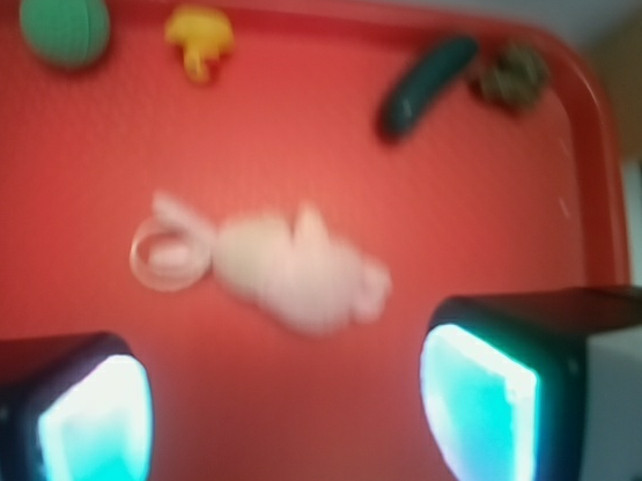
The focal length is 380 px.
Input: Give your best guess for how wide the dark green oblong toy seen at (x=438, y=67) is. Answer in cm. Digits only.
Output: 1.8
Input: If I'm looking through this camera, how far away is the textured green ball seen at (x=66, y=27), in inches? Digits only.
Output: 6.6
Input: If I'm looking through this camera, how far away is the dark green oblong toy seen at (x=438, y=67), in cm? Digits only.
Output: 18.9
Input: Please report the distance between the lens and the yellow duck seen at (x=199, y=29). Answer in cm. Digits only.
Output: 18.3
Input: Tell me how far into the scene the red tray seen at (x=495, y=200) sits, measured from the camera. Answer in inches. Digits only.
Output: 7.9
